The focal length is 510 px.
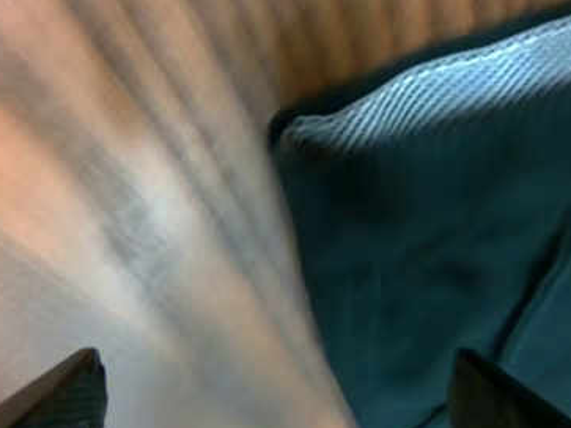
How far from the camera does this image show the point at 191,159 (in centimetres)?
10.7

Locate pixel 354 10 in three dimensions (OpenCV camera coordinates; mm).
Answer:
(12, -36, 88)

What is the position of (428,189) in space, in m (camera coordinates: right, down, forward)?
(0.033, -0.006, 0.118)

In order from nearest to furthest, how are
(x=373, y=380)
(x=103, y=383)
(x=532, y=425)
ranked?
(x=532, y=425), (x=103, y=383), (x=373, y=380)

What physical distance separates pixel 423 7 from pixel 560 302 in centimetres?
11.1

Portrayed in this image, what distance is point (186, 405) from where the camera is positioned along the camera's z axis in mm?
185

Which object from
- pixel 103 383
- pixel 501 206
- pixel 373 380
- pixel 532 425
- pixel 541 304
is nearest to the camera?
pixel 532 425

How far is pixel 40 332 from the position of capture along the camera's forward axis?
14.4cm

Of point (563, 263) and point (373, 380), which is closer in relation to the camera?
point (563, 263)

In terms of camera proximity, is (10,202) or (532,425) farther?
(10,202)

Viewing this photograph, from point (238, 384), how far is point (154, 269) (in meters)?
0.068

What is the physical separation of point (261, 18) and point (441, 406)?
170 mm

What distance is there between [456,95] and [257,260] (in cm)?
6.3

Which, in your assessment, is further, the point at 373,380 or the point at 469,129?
the point at 373,380

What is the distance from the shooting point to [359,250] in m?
0.132

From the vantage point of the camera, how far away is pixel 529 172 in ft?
0.387

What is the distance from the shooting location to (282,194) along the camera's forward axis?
11.7 cm

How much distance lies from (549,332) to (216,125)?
0.134 metres

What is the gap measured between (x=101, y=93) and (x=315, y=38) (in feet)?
0.134

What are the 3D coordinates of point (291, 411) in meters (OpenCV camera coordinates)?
(0.002, 0.076, 0.200)

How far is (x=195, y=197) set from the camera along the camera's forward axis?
0.115 m

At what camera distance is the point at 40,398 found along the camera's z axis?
0.073 m

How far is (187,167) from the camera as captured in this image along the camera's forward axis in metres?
0.109
